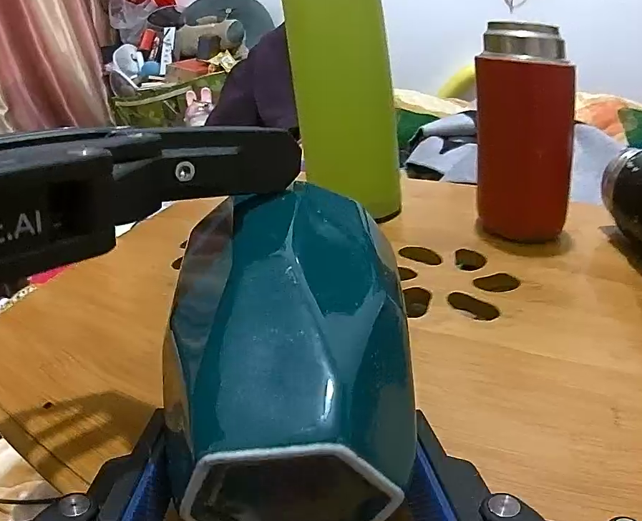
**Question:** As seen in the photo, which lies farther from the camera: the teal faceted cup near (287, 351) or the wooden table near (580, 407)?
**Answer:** wooden table

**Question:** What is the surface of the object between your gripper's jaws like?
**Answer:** glossy and faceted

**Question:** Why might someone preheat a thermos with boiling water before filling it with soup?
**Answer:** to keep the soup hot longer

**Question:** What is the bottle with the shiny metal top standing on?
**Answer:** It is standing on the wooden table.

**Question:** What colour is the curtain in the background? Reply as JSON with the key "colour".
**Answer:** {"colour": "pink"}

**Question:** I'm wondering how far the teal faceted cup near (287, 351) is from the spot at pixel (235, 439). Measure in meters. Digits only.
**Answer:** 0.019

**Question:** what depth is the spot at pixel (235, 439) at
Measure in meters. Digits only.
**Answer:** 0.070

